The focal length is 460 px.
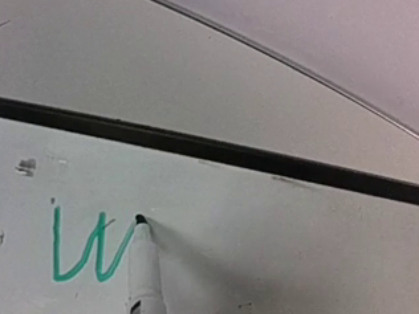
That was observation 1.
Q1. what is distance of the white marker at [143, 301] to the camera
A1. 103 mm

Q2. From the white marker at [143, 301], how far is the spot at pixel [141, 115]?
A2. 350 mm

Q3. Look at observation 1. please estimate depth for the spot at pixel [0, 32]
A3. 510 mm

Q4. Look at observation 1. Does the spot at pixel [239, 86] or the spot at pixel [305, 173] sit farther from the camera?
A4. the spot at pixel [239, 86]

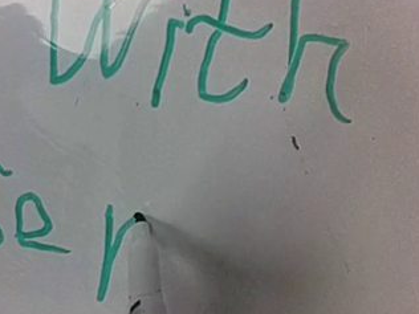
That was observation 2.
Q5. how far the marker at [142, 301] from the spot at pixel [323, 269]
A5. 63 mm

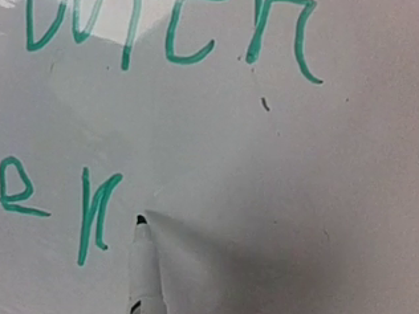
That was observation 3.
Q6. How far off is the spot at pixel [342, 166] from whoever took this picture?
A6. 129 mm

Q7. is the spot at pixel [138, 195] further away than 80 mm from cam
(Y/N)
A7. Y

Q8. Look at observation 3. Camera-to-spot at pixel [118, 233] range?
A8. 141 mm

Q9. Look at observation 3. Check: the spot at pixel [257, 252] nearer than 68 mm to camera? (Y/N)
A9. N

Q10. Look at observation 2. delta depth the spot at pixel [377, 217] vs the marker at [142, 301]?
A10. 31 mm

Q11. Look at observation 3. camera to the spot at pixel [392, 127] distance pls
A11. 125 mm

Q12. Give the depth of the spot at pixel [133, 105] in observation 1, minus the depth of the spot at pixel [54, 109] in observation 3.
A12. 323 mm

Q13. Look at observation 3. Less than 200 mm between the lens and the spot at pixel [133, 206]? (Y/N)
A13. Y

